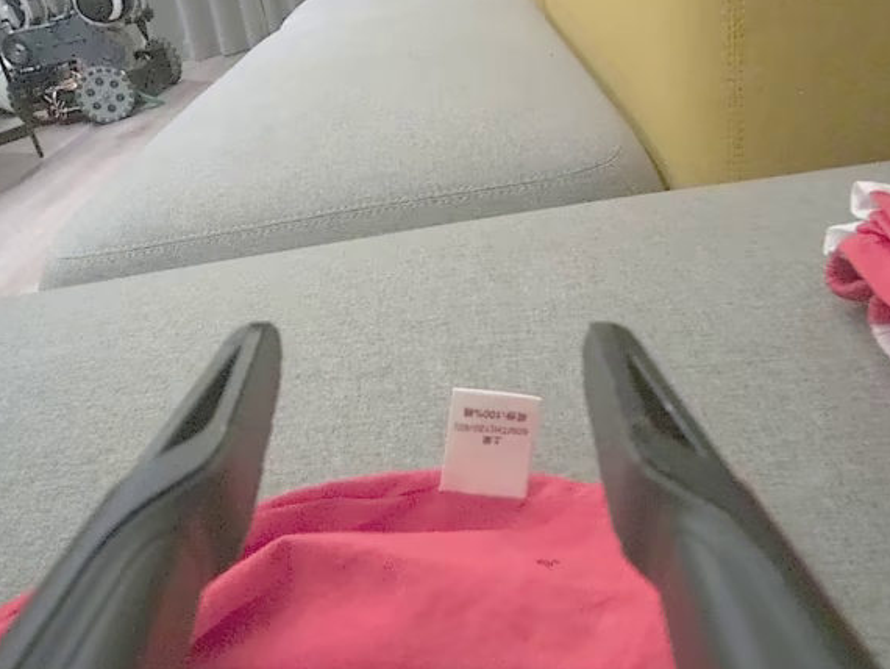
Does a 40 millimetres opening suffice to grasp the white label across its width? Yes
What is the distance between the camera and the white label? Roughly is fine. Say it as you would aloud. Two hundred twenty-six millimetres
